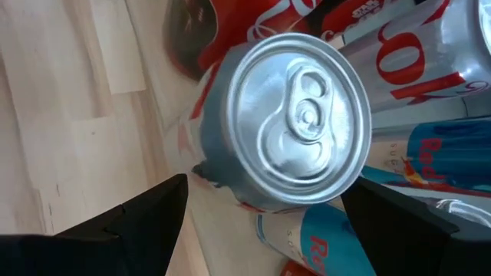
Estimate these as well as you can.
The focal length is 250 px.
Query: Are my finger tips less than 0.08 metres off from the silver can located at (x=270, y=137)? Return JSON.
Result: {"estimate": true}
